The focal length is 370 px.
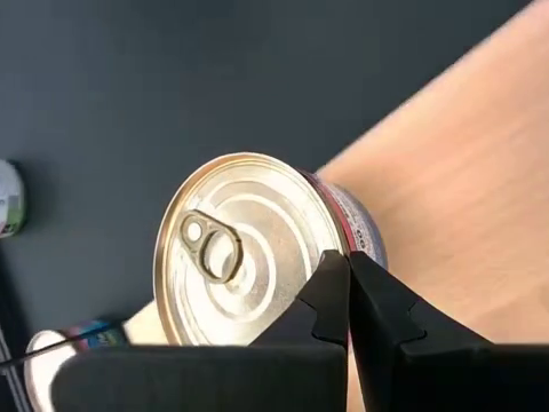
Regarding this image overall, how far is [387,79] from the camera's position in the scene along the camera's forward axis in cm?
20.6

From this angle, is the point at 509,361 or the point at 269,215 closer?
the point at 509,361

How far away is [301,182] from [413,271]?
74 millimetres

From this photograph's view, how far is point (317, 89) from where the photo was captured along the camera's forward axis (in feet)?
0.752

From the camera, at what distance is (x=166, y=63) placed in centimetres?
29.8

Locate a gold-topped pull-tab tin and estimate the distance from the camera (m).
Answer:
[246,252], 0.128 m

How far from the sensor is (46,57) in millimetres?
384

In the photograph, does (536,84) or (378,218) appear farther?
(378,218)

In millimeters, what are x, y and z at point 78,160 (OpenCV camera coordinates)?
(-181, -42, 362)

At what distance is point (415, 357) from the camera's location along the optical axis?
52mm

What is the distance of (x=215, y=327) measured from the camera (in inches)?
5.24

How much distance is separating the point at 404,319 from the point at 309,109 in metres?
0.187

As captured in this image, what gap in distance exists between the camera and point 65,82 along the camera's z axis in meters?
0.369

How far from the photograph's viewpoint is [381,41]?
0.207 meters

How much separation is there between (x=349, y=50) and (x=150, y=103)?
17.1 cm

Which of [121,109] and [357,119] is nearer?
[357,119]

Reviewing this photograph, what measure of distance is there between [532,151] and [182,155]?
0.233m

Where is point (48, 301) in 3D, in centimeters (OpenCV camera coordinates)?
(-22.8, 9.7, 39.6)
